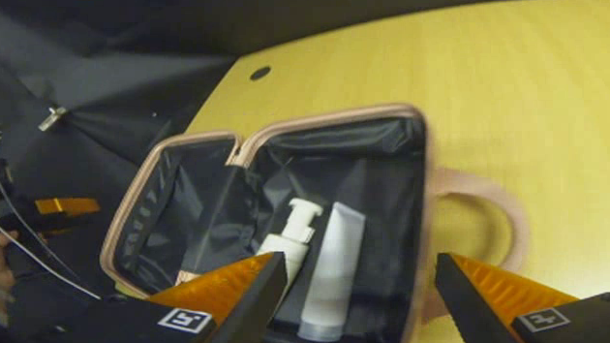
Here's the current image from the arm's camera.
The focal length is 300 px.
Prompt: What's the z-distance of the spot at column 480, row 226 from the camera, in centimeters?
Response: Roughly 22.5cm.

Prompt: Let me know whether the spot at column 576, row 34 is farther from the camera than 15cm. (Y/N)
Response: Y

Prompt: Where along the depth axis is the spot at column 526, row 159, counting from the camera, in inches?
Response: The camera is 9.0in from the spot at column 526, row 159.

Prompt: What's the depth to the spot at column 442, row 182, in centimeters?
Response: I'd say 25.0cm.

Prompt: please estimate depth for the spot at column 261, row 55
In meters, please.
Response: 0.660m from the camera.

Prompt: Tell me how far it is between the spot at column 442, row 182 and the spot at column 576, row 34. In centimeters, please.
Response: That's roughly 41.1cm.

